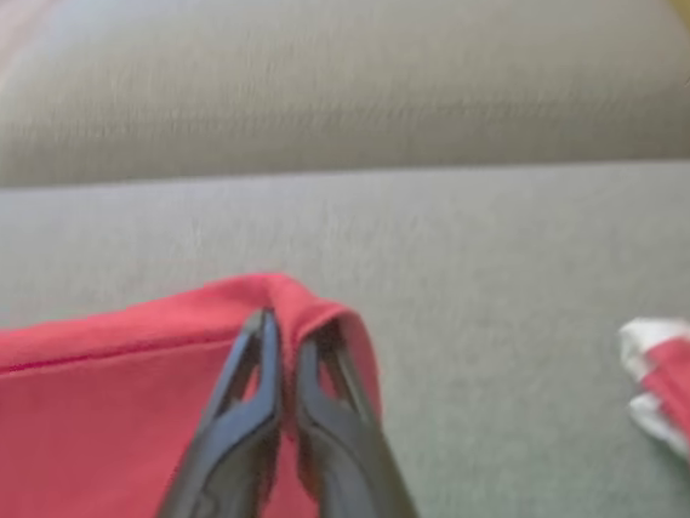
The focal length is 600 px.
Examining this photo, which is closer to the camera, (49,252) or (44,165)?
(49,252)

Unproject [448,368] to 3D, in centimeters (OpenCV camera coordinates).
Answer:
(3.2, 3.5, 19.2)

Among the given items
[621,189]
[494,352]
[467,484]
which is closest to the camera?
[467,484]

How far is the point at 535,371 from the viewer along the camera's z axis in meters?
0.191

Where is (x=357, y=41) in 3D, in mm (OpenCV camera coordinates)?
(8, -153, 429)

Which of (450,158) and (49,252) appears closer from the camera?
(49,252)

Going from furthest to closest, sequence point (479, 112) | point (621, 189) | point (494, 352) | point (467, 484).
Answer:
point (479, 112) > point (621, 189) > point (494, 352) > point (467, 484)

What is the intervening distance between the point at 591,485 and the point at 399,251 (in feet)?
0.359

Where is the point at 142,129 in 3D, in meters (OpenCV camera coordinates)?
(-0.144, -0.092, 0.415)

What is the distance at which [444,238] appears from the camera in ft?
0.812

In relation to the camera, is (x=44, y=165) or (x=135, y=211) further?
(x=44, y=165)

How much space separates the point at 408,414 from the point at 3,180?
0.396m

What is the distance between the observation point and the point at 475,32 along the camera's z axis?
0.429 m

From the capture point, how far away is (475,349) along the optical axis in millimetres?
198

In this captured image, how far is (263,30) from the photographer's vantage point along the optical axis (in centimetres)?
44.4

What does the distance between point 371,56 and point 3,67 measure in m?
1.237

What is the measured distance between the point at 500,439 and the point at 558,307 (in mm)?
61

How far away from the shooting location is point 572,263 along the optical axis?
0.232 meters

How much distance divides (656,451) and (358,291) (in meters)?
0.104

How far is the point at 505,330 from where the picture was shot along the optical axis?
205 mm

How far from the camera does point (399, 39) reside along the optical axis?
0.427m

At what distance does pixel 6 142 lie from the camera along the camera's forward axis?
1.416 feet

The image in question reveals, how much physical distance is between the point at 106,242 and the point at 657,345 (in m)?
0.210
